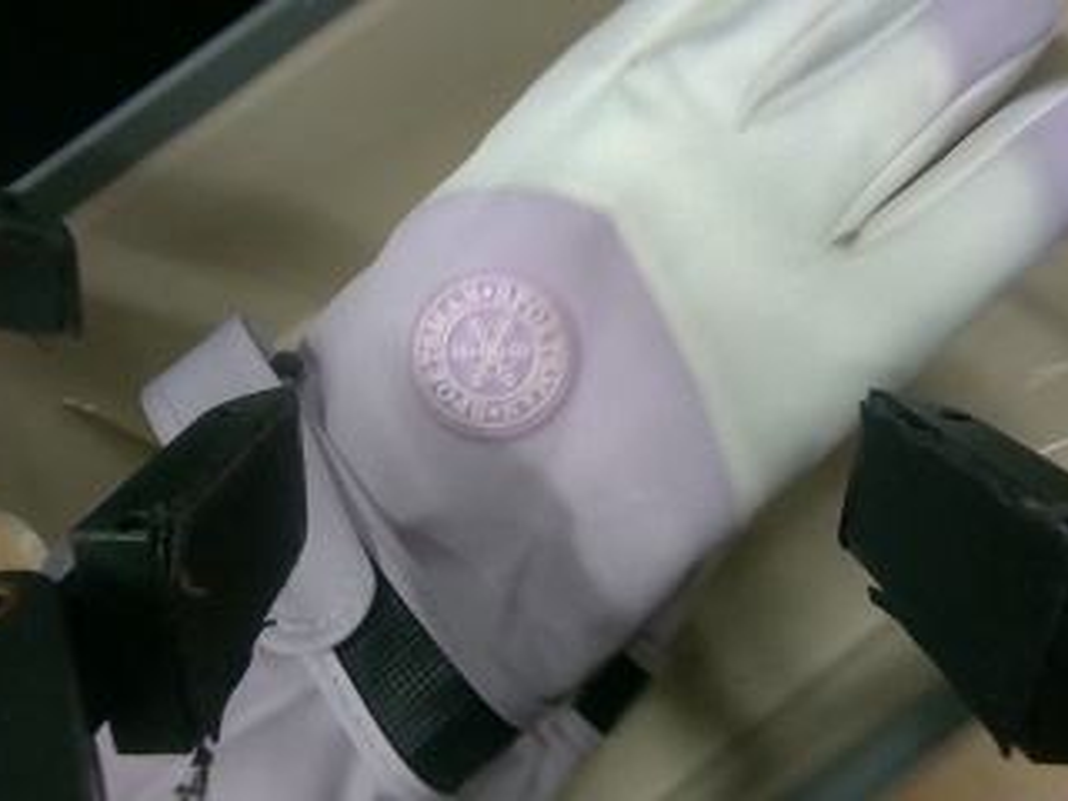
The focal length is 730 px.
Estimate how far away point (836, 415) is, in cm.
12.3
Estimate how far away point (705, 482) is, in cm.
12.2
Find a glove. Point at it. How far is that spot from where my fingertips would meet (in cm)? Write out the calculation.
Where the fingertips would meet: pixel (559, 455), depth ≈ 11.2 cm
Glove: pixel (752, 201), depth ≈ 13.0 cm
Ahead = object depth − fingertip depth = 13.0 − 11.2 = 1.8 cm
Right of the fingertips ≈ 3.6 cm
Down from the fingertips ≈ -4.4 cm
Straight-line distance = √(ahead² + right² + down²) = √(1.8² + 3.6² + (-4.4)²) = 6.0 cm
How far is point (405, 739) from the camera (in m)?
0.12
